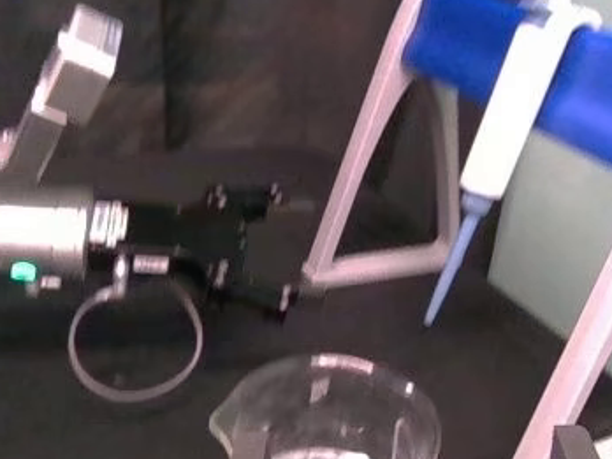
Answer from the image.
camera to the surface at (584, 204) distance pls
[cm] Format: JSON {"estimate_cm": 90.1}
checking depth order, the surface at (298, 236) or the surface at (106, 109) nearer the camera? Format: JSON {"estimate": "surface at (298, 236)"}
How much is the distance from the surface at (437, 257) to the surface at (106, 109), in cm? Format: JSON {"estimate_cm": 43.4}
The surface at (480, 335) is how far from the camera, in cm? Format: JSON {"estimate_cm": 58.7}
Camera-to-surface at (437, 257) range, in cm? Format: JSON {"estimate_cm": 68.3}
